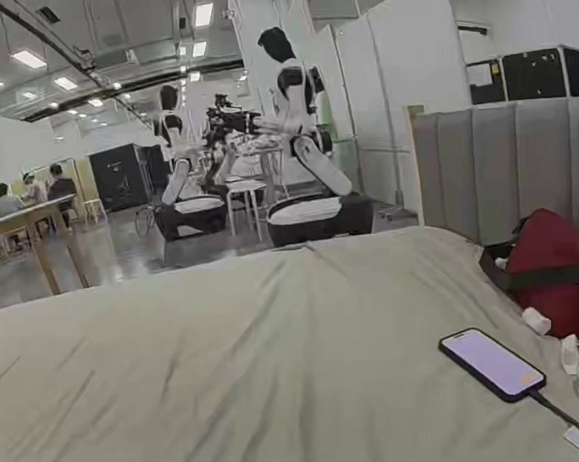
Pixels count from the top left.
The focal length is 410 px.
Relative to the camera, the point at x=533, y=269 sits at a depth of 620mm.
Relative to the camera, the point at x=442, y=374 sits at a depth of 504mm.
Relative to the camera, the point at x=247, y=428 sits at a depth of 428mm.
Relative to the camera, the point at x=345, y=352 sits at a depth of 583mm.
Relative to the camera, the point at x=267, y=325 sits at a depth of 709mm.
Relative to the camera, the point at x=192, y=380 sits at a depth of 542mm.
